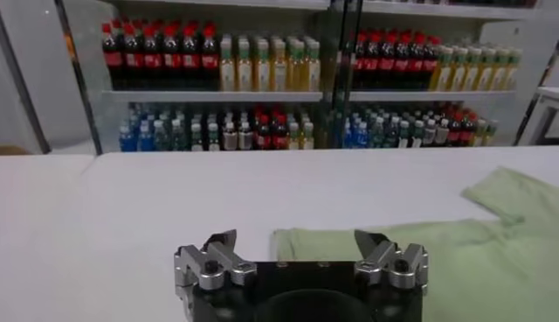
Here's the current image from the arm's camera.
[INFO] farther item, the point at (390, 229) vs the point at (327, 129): the point at (327, 129)
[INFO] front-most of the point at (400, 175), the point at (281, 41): the point at (400, 175)
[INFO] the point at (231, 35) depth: 127.0 cm
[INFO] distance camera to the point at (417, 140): 141.9 cm
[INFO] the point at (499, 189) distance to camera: 48.9 cm
